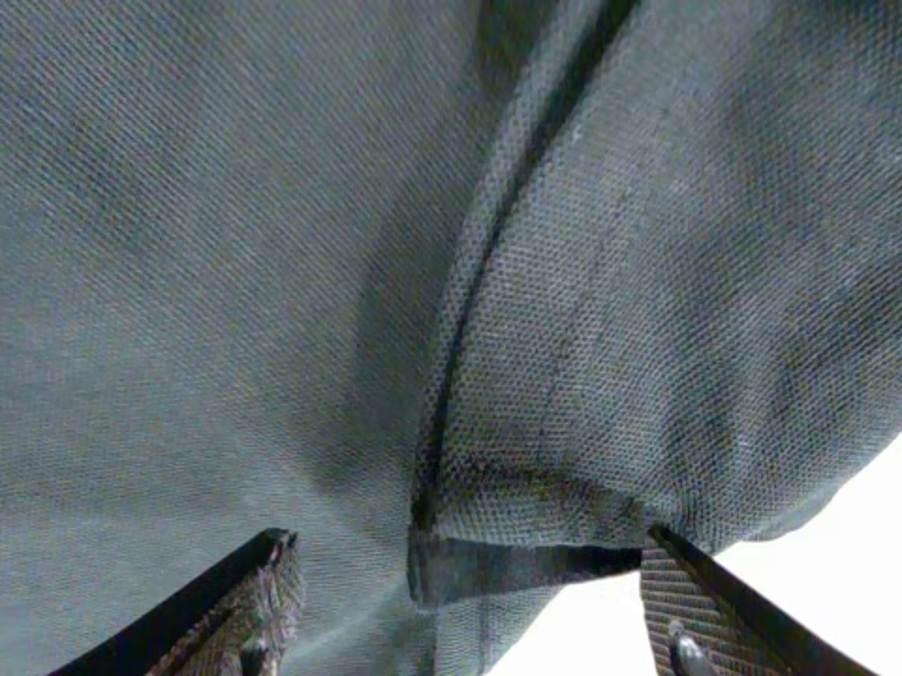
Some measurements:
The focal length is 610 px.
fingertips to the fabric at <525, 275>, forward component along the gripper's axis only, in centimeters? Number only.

0.7

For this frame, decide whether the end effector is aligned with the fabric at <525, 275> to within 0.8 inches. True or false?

False.

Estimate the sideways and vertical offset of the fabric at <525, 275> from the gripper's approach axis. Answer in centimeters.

right 0.7, up 4.4

